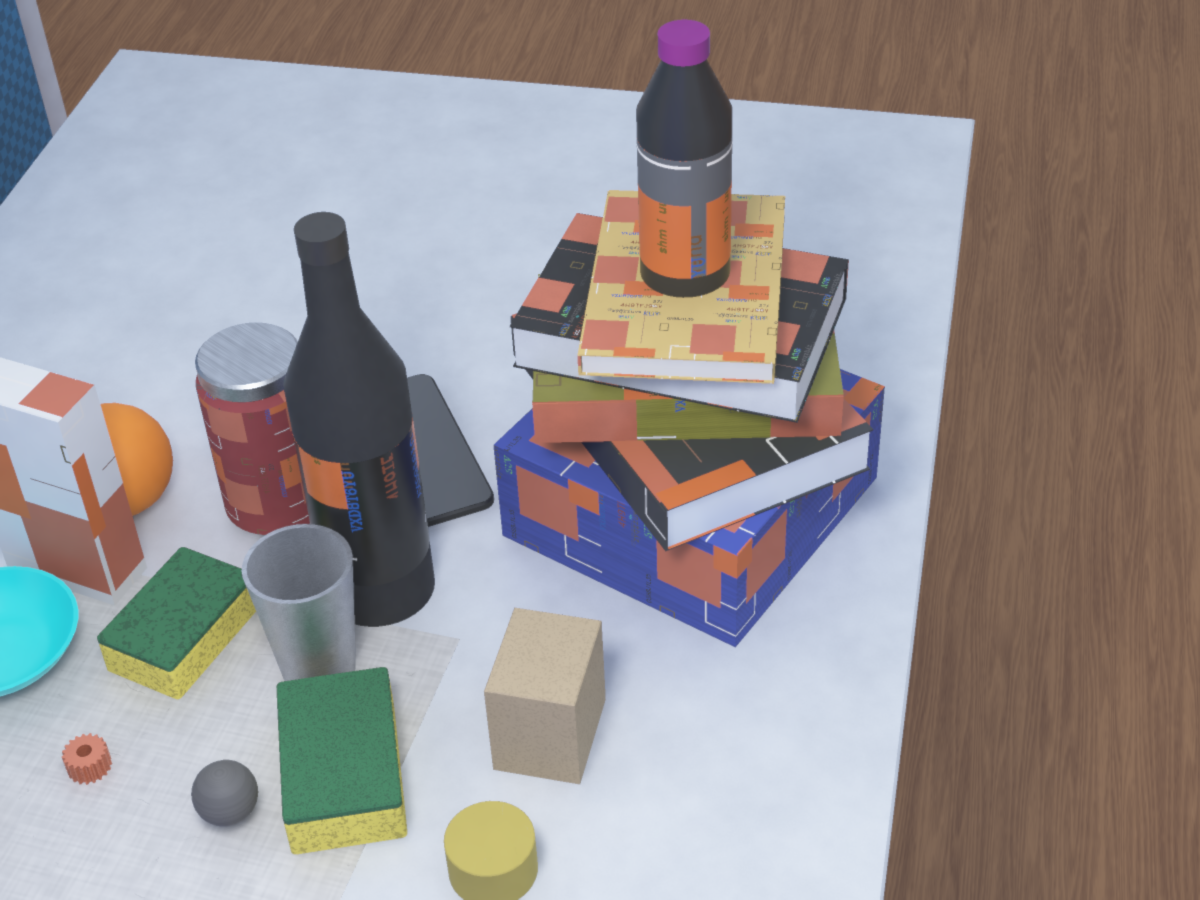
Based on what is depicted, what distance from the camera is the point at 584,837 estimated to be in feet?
3.671

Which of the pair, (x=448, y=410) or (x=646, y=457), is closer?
(x=646, y=457)

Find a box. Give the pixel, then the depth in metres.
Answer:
(546, 695), 1.102 metres

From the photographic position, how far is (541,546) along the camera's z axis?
1288mm

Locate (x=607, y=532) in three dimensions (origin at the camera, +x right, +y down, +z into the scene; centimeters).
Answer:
(0.5, 5.5, 123.3)

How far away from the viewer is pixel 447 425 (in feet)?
4.546

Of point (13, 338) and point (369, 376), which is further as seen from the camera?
point (13, 338)

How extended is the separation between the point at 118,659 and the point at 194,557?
0.088 m

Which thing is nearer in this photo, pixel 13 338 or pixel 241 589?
pixel 241 589

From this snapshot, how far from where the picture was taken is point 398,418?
3.771ft

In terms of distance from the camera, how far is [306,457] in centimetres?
116.0

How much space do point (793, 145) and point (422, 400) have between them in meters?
0.460

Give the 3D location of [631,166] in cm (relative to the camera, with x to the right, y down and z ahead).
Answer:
(2.8, -25.0, 164.3)

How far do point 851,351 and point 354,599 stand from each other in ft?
1.479

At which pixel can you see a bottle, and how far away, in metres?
[684,168], 1.100 metres

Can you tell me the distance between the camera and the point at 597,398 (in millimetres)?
1174

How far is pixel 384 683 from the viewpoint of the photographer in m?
1.165

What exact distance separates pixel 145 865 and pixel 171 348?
0.494 meters

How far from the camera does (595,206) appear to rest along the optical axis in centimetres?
160.0
